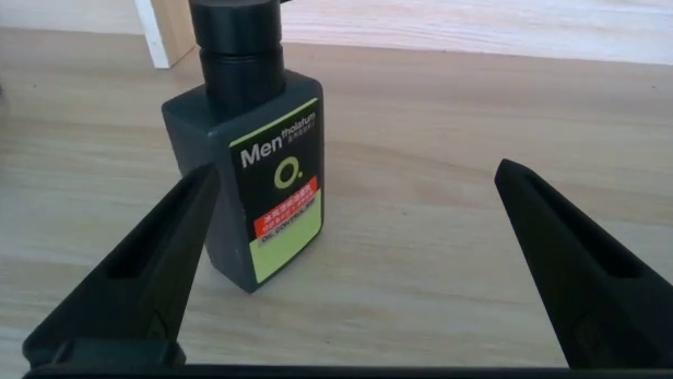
Looking at this photo, what's the depth of the dark grey pump bottle @ x=259, y=177 (cm)?
=> 16
Which is closer to where the photo was taken from, pixel x=414, y=170 or pixel x=295, y=86?
=> pixel x=295, y=86
closer one? pixel x=240, y=346 / pixel x=325, y=235
=> pixel x=240, y=346
pixel x=406, y=196 further than 19 cm from cam
=> yep
which is deeper pixel x=358, y=86 or pixel x=94, y=175
=> pixel x=358, y=86
How distant is the dark grey pump bottle @ x=259, y=177 from pixel x=414, y=170 (cm)?
=> 15
